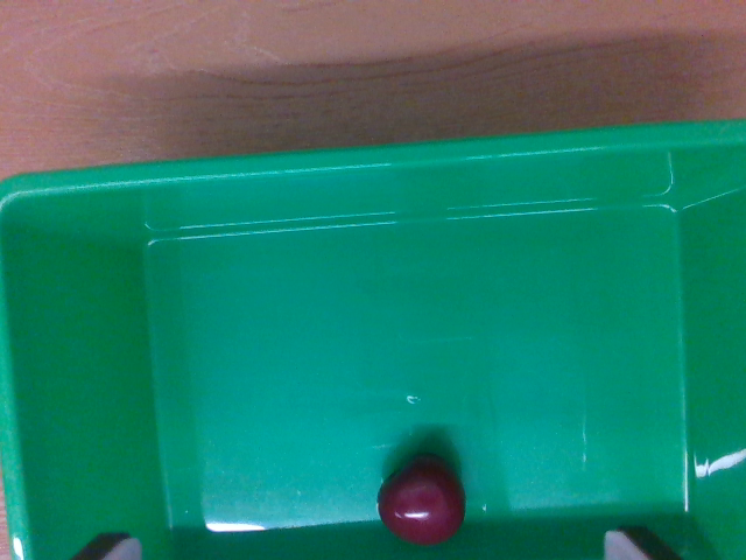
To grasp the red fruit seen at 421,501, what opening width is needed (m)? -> 0.050 meters
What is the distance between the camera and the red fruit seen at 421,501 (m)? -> 0.422 meters
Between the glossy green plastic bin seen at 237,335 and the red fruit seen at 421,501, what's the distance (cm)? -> 15.8 centimeters
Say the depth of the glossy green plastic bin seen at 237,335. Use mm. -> 469 millimeters
